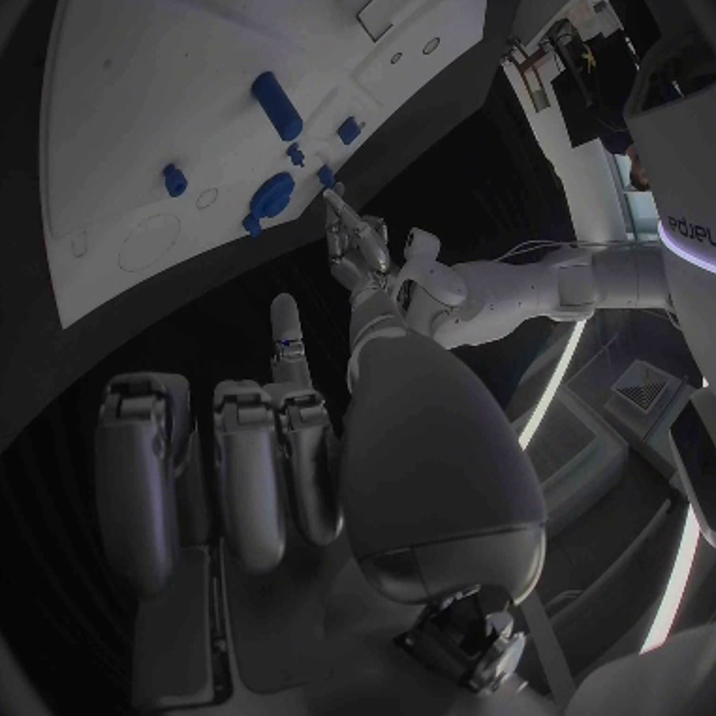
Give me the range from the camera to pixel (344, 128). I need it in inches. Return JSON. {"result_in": 9.4}
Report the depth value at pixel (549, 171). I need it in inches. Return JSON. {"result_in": 49.7}
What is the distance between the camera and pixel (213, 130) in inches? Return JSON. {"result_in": 4.7}
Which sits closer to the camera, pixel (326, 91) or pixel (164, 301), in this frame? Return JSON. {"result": "pixel (326, 91)"}
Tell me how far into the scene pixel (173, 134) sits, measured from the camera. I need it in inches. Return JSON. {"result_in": 3.8}
